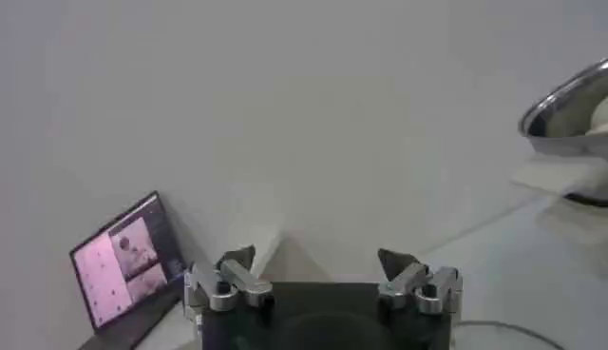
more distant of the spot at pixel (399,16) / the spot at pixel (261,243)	the spot at pixel (261,243)
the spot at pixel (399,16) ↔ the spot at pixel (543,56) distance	26.5 cm
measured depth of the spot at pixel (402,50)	60.6 cm
